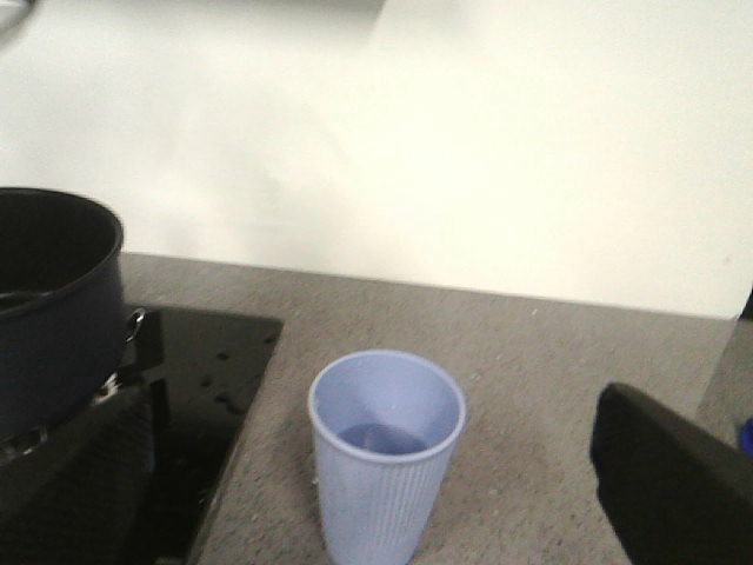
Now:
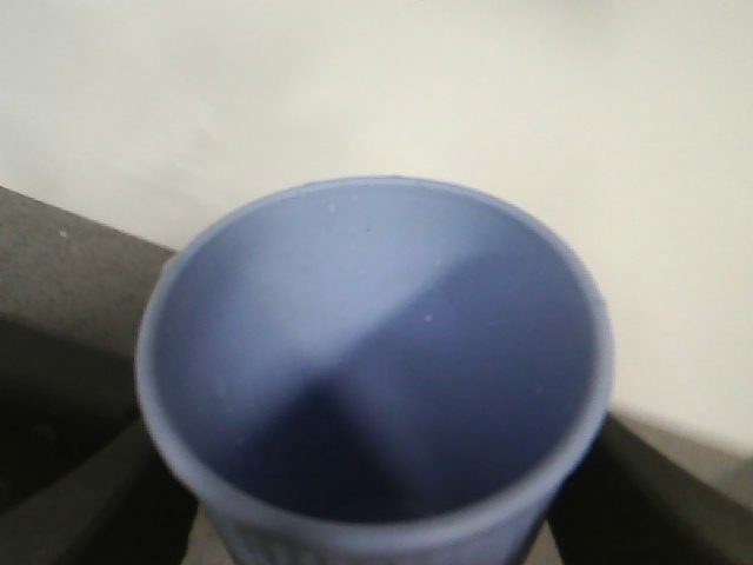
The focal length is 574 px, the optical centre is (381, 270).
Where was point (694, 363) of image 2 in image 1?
[664, 242]
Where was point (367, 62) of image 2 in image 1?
[354, 104]
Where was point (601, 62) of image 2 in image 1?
[491, 55]
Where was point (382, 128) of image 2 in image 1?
[376, 140]
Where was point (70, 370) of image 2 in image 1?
[229, 328]
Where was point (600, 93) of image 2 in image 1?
[499, 73]
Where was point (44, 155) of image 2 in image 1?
[185, 226]
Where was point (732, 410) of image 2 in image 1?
[718, 274]
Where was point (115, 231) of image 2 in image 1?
[235, 264]
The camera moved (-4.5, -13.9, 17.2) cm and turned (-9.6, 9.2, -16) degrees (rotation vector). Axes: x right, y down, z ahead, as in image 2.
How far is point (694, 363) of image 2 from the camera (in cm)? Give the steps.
Match in image 1: (664, 242)
Lens distortion: small
Without the rotation = (664, 242) rotated by (9.6, -9.2, 16) degrees = (570, 213)
Shift in y = 213 - 363 = -150 px
Pixels from centre = 213 - 270 = -57 px
Depth = (focal length × move down - pixels from centre × move ahead) / shift = (574 × (-13.9) - (-57) × 17.2) / (-150) = (-7978.6 - (-980.4)) / (-150) = -6998.2 / (-150) = 46.7 cm
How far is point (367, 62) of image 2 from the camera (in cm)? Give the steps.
Match in image 1: (354, 104)
Lens distortion: small
Without the rotation = (354, 104) rotated by (9.6, -9.2, 16) degrees = (322, -23)
Shift in y = -23 - 62 = -85 px
Pixels from centre = -23 - 270 = -293 px
Depth = (focal length × move down - pixels from centre × move ahead) / shift = (574 × (-13.9) - (-293) × 17.2) / (-85) = (-7978.6 - (-5039.6)) / (-85) = -2939 / (-85) = 34.6 cm
